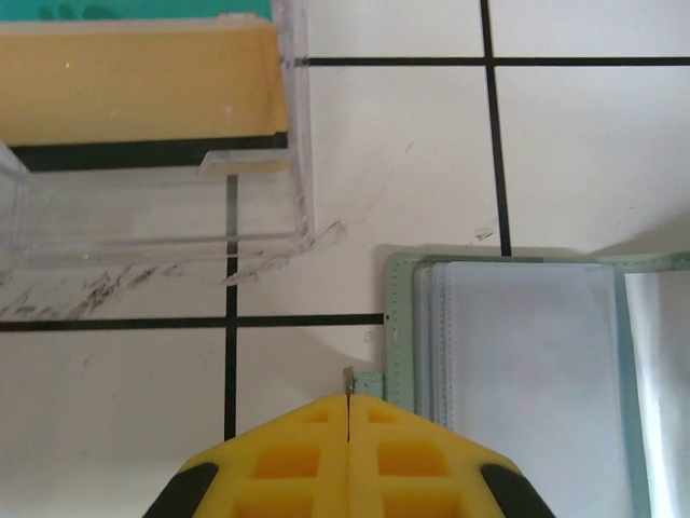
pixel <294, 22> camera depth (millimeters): 168
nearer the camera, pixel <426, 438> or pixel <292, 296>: pixel <426, 438>
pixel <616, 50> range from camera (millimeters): 170
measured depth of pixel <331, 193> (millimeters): 158
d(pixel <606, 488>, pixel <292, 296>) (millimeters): 121
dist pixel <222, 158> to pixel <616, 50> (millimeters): 161
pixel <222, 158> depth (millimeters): 147
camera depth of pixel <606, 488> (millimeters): 137
